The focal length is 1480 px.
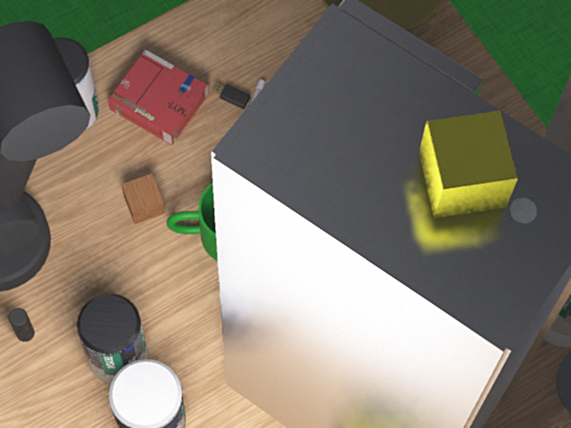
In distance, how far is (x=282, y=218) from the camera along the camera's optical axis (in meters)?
1.092

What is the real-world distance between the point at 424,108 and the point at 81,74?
25.08 inches

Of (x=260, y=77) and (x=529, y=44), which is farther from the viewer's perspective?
(x=529, y=44)

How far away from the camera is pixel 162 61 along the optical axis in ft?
5.756

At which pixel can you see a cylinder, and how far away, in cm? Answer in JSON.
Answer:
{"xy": [21, 325], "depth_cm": 159.5}

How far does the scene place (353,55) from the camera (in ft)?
3.660

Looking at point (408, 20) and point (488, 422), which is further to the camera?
point (408, 20)

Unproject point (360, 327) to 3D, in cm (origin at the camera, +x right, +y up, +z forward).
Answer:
(6.0, -9.1, 118.1)

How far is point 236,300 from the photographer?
1.341 meters

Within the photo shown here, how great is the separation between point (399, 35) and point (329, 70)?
0.202ft

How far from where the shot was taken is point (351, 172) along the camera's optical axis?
107.9 centimetres

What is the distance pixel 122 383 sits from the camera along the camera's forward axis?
1.518 meters

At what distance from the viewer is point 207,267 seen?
1.686 metres

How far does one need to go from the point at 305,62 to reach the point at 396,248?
0.162 metres

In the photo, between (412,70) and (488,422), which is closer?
(412,70)

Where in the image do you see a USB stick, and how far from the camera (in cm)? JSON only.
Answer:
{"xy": [232, 94], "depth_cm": 175.9}

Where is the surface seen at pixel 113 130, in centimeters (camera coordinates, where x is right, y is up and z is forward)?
(-20.2, 9.8, 174.9)

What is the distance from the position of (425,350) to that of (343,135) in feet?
0.586

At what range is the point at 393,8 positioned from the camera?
181.6 cm
